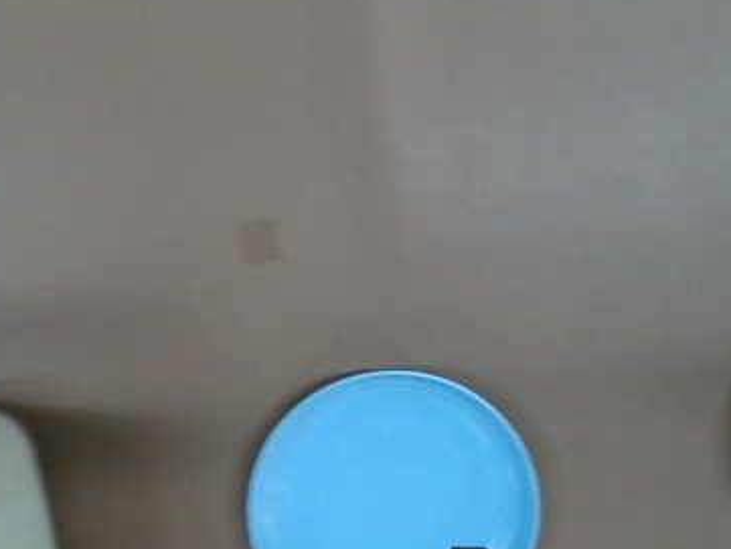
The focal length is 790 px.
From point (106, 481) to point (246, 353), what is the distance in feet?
0.45

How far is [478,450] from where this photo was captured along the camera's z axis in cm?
56.1

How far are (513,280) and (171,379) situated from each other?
0.25 meters

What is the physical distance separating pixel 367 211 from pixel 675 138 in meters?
0.22

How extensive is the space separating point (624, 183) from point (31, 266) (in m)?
0.42

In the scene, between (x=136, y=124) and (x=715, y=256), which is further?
(x=715, y=256)

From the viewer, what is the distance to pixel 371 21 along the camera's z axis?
53.9 centimetres

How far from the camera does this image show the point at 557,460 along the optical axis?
1.888 ft

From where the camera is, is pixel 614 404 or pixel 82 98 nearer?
pixel 82 98

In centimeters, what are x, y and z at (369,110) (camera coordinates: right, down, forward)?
(0.2, -11.3, 54.3)

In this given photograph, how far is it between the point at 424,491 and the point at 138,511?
0.20 meters

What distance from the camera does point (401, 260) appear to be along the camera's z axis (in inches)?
21.79

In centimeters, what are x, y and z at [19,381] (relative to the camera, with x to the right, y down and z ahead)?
(-24.6, 7.7, 53.4)

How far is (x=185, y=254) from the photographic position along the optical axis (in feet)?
1.77

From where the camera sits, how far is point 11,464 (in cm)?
48.7

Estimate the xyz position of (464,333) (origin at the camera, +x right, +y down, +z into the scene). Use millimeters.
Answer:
(68, 41, 562)

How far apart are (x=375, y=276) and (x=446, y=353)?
0.242 feet

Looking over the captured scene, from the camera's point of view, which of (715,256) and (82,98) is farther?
(715,256)

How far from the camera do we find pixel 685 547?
1.934 ft

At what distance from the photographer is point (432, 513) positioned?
565 mm

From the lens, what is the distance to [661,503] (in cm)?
58.5
